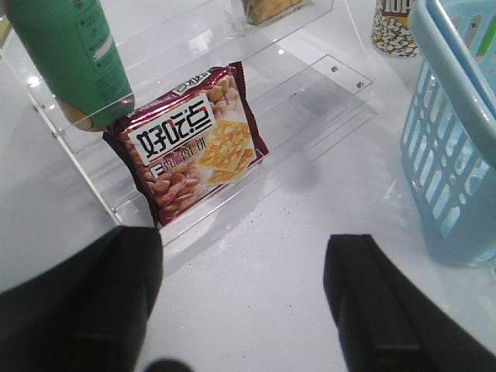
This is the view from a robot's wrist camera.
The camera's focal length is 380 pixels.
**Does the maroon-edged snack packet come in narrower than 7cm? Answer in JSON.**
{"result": false}

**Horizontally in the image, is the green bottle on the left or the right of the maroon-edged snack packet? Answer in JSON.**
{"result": "left"}

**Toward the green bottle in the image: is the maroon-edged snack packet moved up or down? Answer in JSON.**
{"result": "up"}

